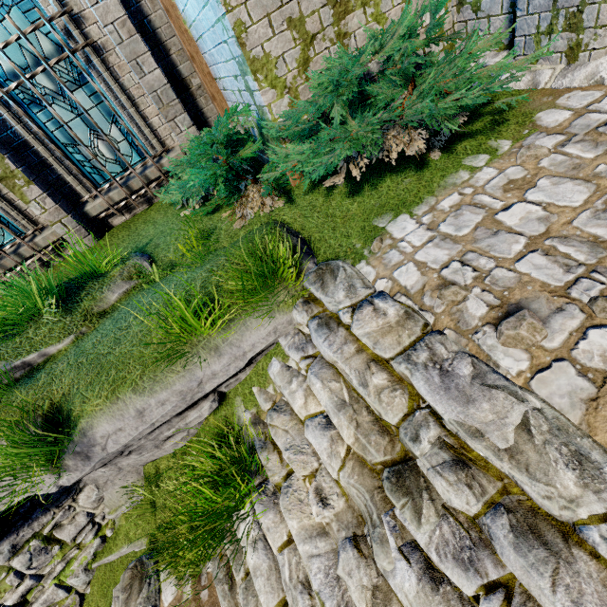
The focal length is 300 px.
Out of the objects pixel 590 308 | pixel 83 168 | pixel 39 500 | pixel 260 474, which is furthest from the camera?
pixel 83 168

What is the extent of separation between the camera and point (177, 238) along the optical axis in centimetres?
517

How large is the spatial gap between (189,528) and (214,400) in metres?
1.76

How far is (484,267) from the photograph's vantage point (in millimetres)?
2469

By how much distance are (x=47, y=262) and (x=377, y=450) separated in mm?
7715

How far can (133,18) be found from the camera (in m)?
5.13

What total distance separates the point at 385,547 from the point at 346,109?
3.92 metres

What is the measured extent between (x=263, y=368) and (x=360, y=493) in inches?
70.9

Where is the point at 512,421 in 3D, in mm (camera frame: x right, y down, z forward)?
(1254, 708, 1820)

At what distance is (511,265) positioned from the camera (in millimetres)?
2381

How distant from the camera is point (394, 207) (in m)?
3.49

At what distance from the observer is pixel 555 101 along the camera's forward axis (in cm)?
319

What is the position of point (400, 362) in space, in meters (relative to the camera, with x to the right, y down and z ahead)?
(0.76, 0.46, 2.36)

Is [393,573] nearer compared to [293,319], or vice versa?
[393,573]

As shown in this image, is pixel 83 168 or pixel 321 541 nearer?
pixel 321 541

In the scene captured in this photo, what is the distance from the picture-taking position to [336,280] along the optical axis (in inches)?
129

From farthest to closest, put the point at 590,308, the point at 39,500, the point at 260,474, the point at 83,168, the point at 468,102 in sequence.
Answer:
the point at 83,168, the point at 39,500, the point at 260,474, the point at 468,102, the point at 590,308

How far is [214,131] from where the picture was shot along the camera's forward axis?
4422 mm

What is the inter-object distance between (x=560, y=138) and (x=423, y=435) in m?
3.01

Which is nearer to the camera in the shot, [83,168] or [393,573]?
[393,573]

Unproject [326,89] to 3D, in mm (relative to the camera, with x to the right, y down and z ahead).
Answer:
(260, -2398, 3402)

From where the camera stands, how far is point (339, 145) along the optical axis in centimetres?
290

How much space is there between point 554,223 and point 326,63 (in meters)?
3.08
